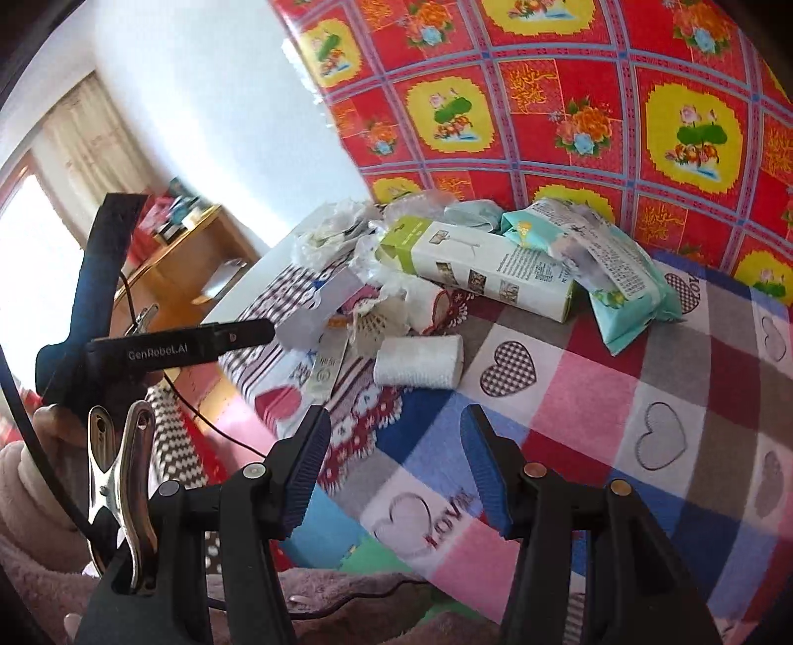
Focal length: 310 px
- the white paper towel at pixel column 417, row 361 grip opening: 46 mm
- approx. length of the white paper towel at pixel column 417, row 361: 82 mm
- the teal wipes packet distance from viewpoint: 173 mm
